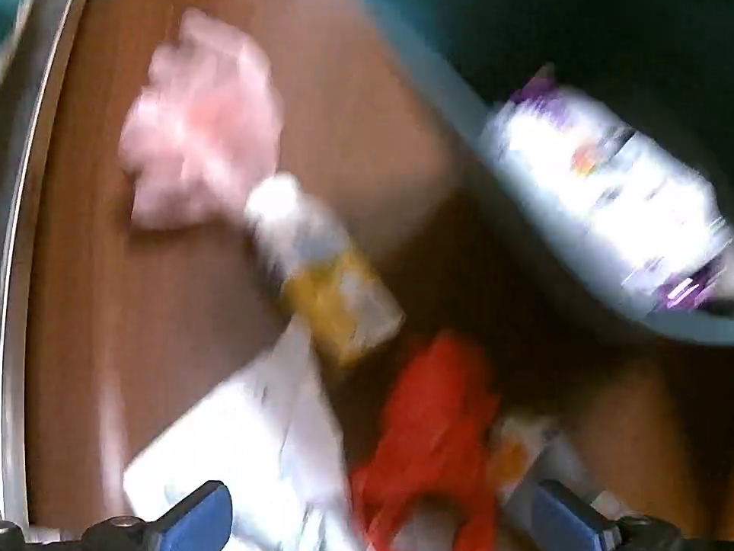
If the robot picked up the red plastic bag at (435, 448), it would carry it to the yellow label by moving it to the left in the frame.
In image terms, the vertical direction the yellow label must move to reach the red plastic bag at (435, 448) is down.
